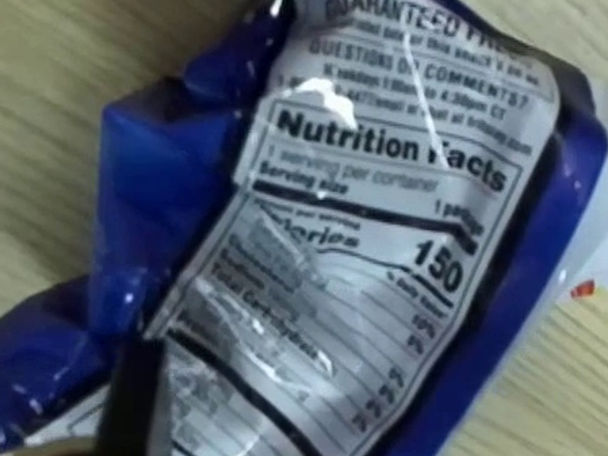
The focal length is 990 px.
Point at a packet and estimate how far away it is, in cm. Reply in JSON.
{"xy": [382, 181], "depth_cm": 15.6}
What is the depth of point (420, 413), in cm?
16.5
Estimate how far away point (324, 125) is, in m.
0.15
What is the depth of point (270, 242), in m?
0.16
